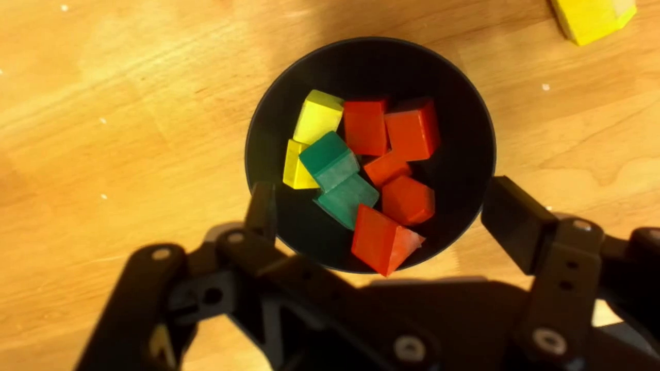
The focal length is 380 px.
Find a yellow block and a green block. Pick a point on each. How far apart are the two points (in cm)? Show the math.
Yellow block: pixel (322, 111), depth ≈ 27.8 cm
Green block: pixel (353, 192), depth ≈ 29.3 cm
Offset across the image ≈ 6.4 cm
Depth offset = 29.3 − 27.8 = 1.5 cm
Total distance = √(offset across the image² + depth offset²) = √(6.4² + 1.5²) = 6.6 cm
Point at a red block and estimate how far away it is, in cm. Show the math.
Pixel: (411, 120)
Edge pixels: (389, 135), (437, 125)
Span in pixels = √((437 − 389)² + (135 − 125)²) = 49 px
True span ≈ 3.6 cm
Depth = focal length × true span ÷ span in pixels = 380 × 3.6 ÷ 49 = 27.9 cm
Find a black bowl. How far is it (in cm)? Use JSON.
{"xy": [363, 67], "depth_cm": 28.0}
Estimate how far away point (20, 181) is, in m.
0.36
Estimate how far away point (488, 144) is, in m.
0.25
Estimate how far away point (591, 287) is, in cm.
8.2
